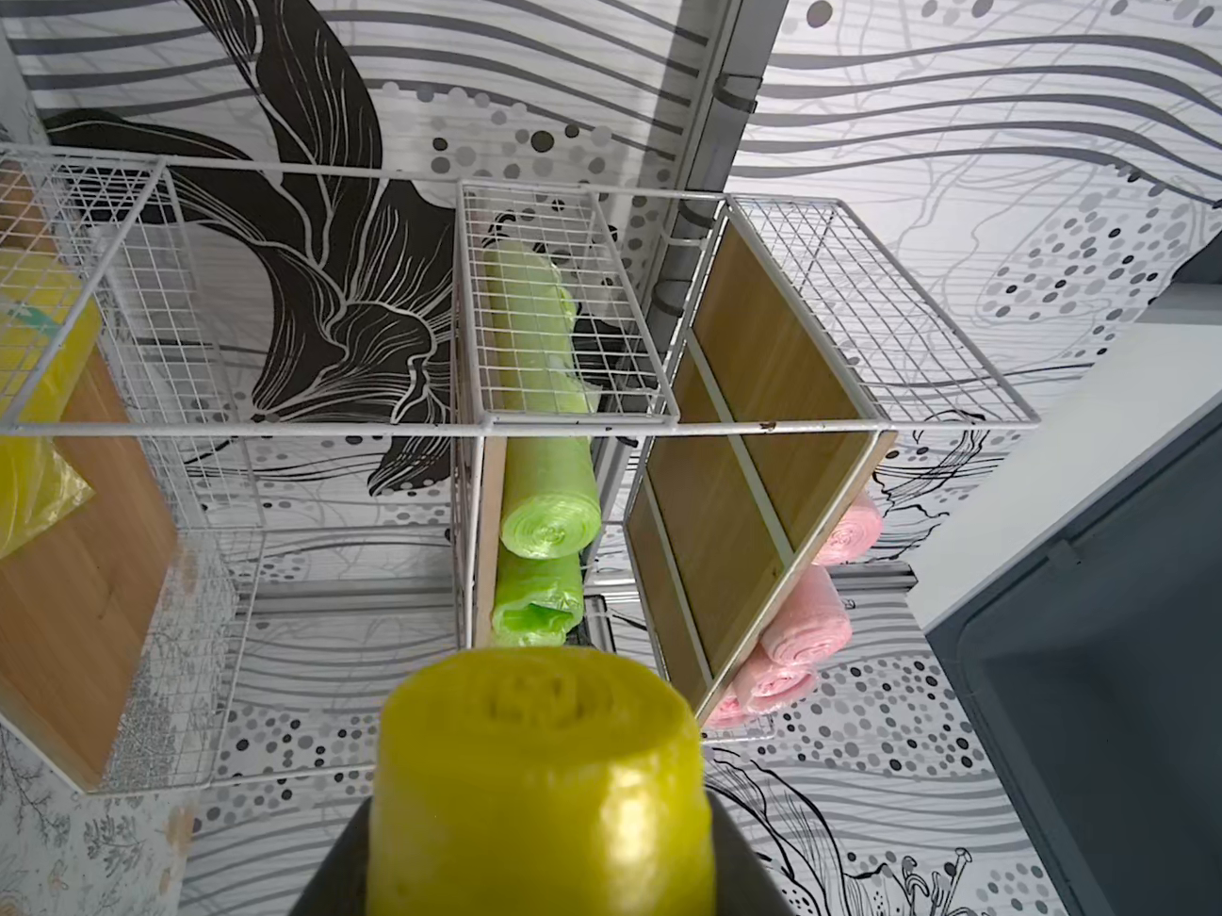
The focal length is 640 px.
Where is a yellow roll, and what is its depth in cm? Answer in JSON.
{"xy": [540, 822], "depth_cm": 6.3}
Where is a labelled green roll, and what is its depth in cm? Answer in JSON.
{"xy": [540, 586], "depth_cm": 31.0}
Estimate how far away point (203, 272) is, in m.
0.486
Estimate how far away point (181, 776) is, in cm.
57.1
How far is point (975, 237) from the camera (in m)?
0.545
